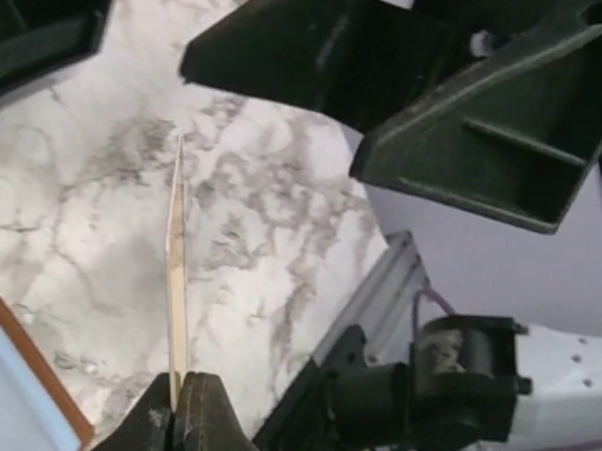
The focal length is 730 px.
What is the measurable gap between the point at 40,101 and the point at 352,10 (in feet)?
0.599

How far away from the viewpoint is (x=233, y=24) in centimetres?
26.4

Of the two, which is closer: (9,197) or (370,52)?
(370,52)

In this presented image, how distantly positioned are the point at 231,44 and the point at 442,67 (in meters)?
0.079

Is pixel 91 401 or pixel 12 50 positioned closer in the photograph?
pixel 12 50

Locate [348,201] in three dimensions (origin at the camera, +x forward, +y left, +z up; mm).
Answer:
(730, -44, 22)

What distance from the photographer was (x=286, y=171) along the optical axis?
62.7 cm

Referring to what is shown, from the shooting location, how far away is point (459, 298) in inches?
33.24

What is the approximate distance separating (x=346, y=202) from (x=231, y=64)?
46.0 cm

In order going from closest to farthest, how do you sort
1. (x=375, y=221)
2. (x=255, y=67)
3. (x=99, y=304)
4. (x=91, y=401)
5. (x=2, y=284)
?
(x=255, y=67), (x=2, y=284), (x=91, y=401), (x=99, y=304), (x=375, y=221)

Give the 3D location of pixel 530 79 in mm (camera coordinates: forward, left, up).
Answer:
(225, -66, 42)

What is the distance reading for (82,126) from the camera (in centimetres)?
40.9

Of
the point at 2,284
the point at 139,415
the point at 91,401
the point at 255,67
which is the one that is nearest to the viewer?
the point at 139,415

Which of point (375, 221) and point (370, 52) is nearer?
point (370, 52)

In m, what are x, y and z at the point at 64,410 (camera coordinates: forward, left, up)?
(0.327, 0.112, -0.087)

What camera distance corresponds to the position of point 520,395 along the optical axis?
47.5 centimetres

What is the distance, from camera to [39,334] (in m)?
0.337

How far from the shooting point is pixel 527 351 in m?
0.497

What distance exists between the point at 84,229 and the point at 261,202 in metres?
0.205

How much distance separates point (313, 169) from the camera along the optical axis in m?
0.679

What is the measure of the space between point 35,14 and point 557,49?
275mm

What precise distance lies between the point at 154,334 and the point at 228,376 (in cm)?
7.6

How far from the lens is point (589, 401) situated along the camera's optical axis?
47.6 cm
